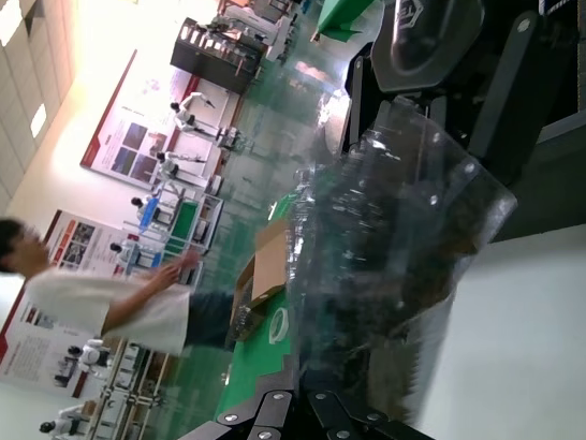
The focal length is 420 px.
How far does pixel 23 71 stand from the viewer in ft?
18.583

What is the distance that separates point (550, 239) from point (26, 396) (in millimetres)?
7958

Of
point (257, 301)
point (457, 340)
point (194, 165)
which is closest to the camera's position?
point (457, 340)

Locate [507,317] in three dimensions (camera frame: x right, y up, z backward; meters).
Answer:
(0.238, -0.108, -0.475)

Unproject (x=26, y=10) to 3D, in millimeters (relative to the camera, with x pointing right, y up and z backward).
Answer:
(-3445, 2710, -5226)

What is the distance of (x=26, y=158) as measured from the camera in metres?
6.713

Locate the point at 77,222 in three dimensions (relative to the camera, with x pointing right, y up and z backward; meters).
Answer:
(-3.705, -0.048, -7.099)

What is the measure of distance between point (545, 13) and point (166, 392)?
6.531 m

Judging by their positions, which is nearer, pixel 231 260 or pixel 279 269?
pixel 279 269

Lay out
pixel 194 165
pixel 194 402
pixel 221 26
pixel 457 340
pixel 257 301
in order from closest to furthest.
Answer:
pixel 457 340 < pixel 257 301 < pixel 194 402 < pixel 221 26 < pixel 194 165

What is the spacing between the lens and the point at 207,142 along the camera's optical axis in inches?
320.88

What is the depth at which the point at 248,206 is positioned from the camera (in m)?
5.442

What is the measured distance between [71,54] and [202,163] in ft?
9.457

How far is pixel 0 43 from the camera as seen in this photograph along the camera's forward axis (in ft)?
16.248

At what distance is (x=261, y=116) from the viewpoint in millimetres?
6717

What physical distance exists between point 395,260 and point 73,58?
842.9 centimetres

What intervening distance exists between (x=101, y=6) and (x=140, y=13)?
2.620 feet

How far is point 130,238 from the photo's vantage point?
713.6 cm

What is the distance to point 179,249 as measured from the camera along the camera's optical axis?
6547 millimetres

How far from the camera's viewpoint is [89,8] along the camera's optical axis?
278.19 inches

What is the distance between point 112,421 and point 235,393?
595.9cm

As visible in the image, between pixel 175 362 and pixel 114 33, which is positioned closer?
pixel 175 362
